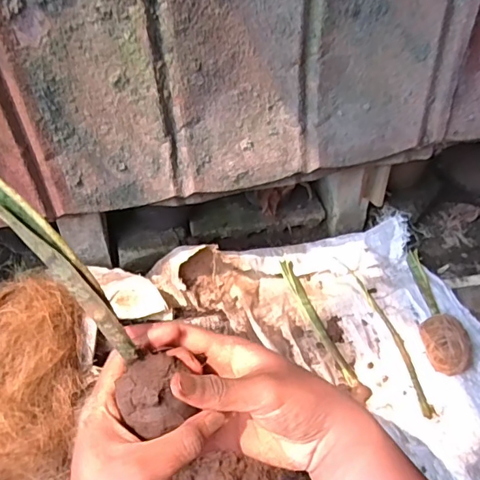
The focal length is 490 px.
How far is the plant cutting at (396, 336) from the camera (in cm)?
86.7
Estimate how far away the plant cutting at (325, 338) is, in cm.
86.7
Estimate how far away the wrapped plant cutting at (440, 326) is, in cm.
87.6
